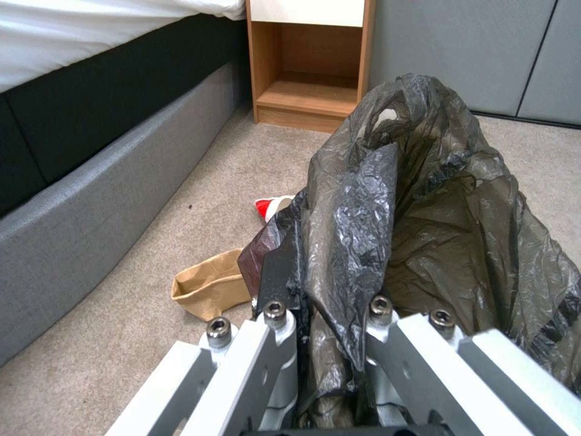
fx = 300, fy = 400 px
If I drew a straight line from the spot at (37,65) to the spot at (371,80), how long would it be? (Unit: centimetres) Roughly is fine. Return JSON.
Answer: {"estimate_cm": 108}
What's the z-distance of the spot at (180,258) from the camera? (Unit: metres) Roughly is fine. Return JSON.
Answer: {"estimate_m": 0.70}
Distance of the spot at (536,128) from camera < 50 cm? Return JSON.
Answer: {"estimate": false}
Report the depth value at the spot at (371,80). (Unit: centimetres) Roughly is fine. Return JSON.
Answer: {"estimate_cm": 120}
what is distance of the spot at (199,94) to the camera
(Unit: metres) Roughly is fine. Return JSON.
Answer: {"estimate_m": 0.90}
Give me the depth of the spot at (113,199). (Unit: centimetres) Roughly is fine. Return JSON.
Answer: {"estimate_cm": 64}
